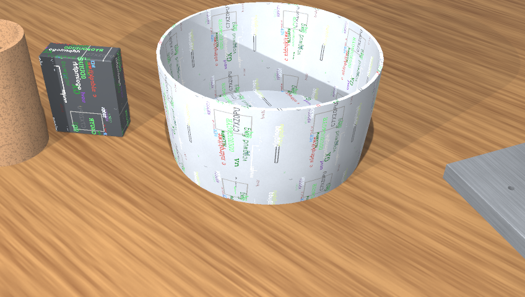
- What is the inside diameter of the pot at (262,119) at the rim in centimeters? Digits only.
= 15.5
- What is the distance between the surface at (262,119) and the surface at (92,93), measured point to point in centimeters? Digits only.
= 15.6
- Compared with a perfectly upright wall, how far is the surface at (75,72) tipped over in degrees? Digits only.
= 0
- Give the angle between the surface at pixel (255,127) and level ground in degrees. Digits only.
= 87
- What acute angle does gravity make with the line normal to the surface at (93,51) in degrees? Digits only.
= 0
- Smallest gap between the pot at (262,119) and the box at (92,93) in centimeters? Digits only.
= 3.4
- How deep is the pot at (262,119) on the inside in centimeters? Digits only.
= 8.0
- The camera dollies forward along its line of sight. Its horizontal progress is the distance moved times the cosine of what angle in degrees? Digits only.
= 37
